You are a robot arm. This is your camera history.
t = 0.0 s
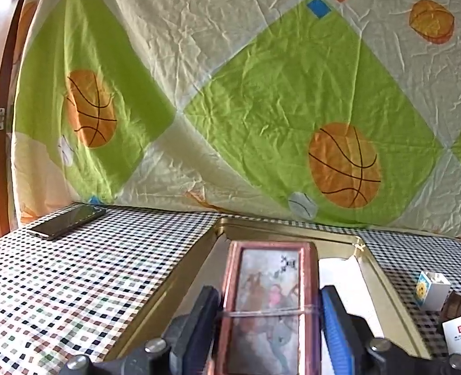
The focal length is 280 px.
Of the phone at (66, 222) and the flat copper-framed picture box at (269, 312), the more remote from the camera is the phone.
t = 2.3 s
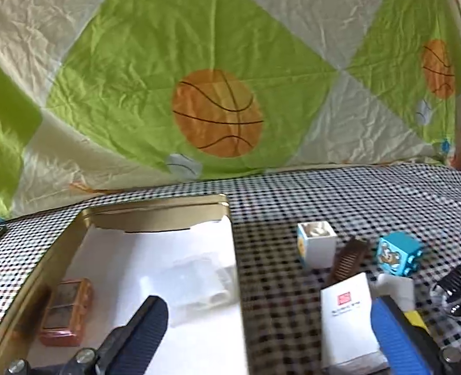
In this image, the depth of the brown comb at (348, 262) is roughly 24.8 cm.
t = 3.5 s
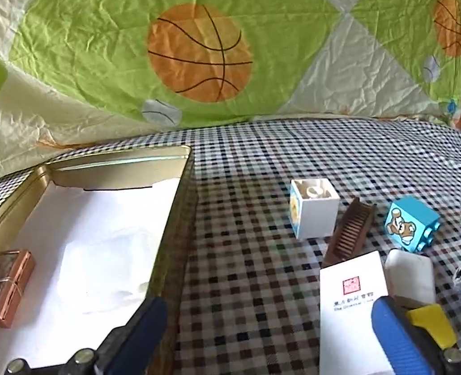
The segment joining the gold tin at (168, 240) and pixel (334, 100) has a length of 42.0 cm.
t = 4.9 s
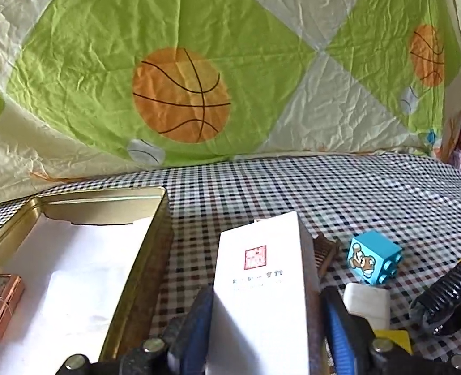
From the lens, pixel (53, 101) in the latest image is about 36.1 cm away.
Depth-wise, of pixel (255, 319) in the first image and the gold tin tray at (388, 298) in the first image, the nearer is pixel (255, 319) in the first image.
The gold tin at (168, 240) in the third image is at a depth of 15.9 cm.
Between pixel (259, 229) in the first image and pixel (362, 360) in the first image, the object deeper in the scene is pixel (259, 229) in the first image.
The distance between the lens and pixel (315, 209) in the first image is 51.8 cm.
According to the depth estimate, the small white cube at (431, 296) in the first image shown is 22.8 cm from the camera.
